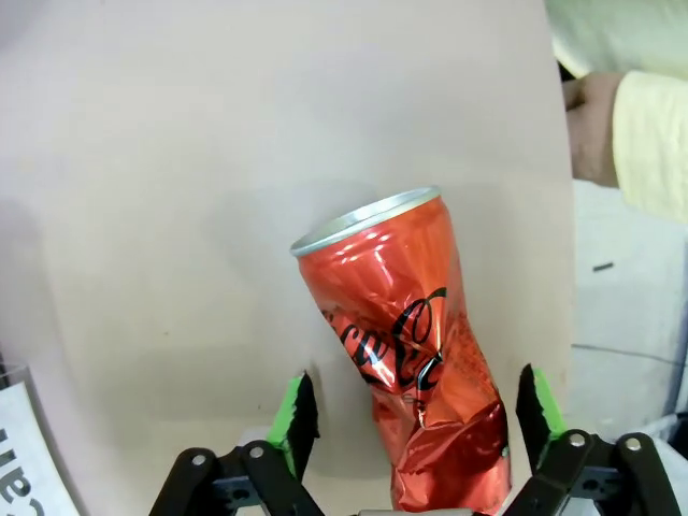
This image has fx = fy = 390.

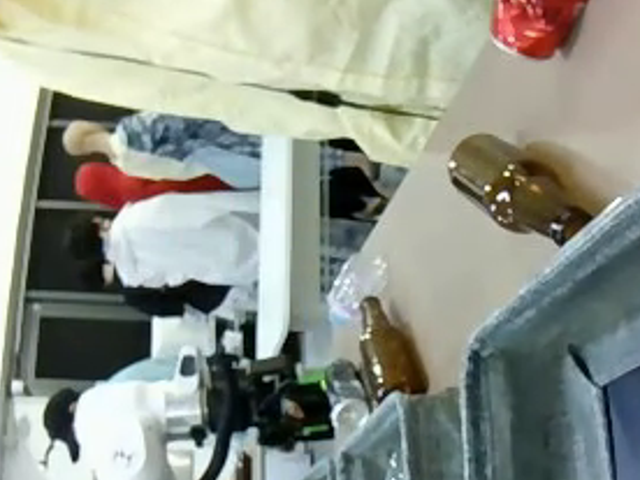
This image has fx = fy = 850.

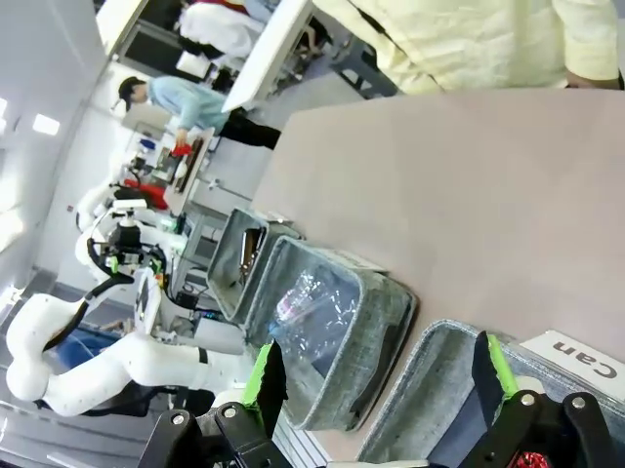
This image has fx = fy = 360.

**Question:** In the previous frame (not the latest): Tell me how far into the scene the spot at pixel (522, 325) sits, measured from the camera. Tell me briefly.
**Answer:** Roughly 0.469 m from the viewpoint.

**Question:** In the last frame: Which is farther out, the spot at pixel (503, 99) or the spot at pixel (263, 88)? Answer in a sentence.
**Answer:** The spot at pixel (263, 88), it's more distant.

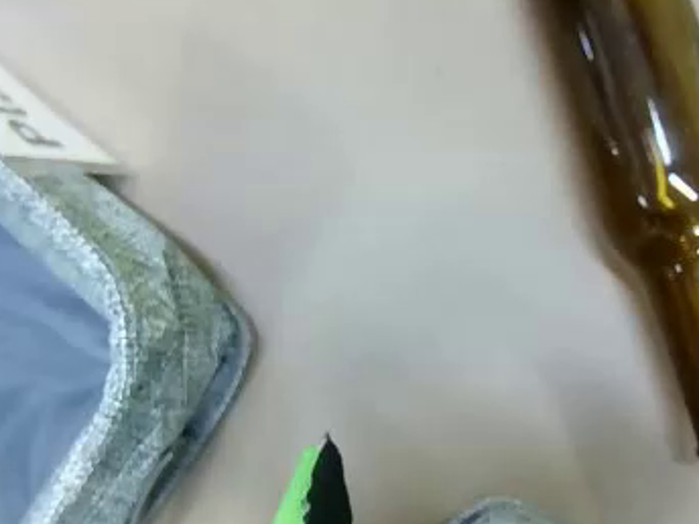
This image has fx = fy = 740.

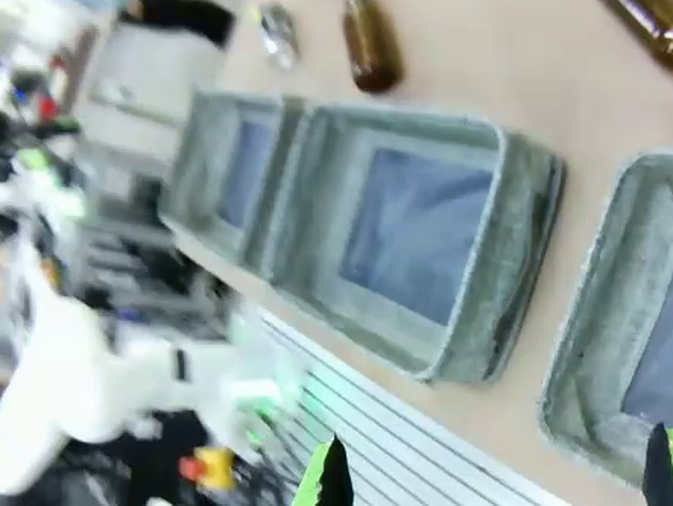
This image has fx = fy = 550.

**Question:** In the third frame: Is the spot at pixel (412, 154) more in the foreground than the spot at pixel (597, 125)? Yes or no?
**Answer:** No.

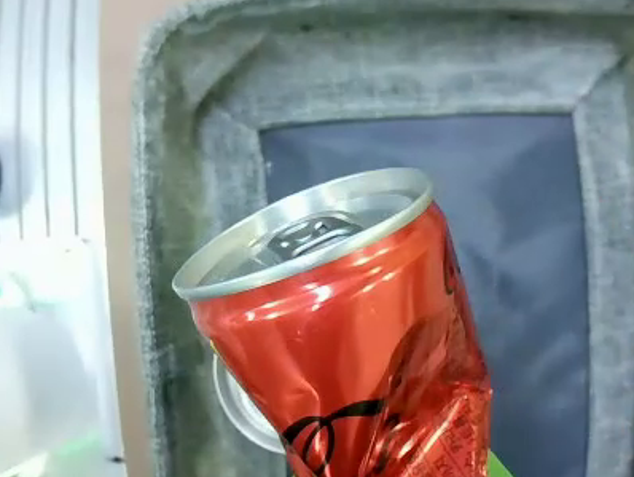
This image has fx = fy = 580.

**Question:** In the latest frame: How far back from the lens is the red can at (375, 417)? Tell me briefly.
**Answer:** Depth: 0.099 m.

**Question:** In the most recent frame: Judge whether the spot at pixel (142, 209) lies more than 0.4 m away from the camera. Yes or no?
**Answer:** No.

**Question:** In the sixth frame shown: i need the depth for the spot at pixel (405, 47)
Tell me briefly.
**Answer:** Maybe 0.263 m.

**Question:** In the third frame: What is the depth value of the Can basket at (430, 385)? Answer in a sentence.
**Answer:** The camera is 0.351 m from the Can basket at (430, 385).

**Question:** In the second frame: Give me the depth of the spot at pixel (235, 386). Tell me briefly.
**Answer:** Estimated at 1.074 m.

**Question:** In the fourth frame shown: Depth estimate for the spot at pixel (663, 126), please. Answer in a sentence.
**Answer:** Its depth is about 0.203 m.

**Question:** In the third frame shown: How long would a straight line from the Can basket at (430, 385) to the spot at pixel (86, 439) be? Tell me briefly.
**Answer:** 3.534 m or so.

